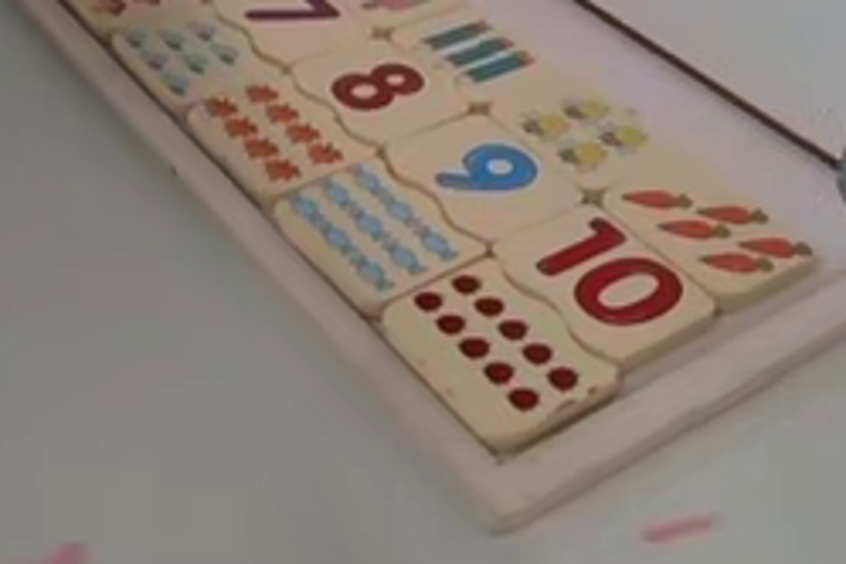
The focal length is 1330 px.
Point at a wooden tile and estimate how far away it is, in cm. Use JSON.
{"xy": [626, 304], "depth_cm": 24.0}
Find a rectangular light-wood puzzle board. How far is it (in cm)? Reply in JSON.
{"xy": [569, 246], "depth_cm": 25.4}
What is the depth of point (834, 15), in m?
0.328
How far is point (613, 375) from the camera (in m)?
0.226
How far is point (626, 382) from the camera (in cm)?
23.0
